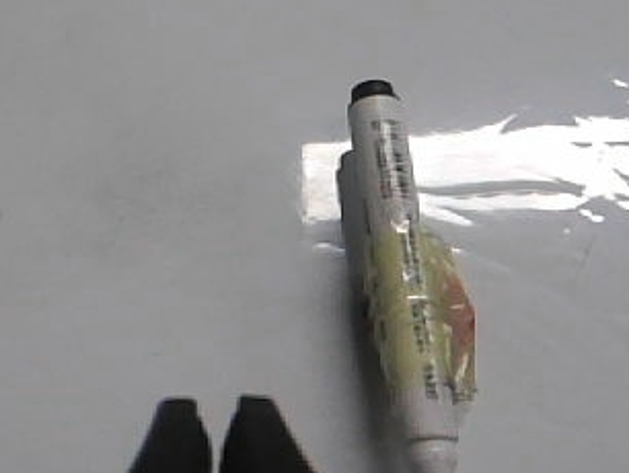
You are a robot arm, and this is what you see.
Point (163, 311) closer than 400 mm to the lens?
yes
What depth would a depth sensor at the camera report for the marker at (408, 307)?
approximately 269 mm
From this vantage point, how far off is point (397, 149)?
approximately 288 mm
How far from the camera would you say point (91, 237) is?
approximately 297 mm
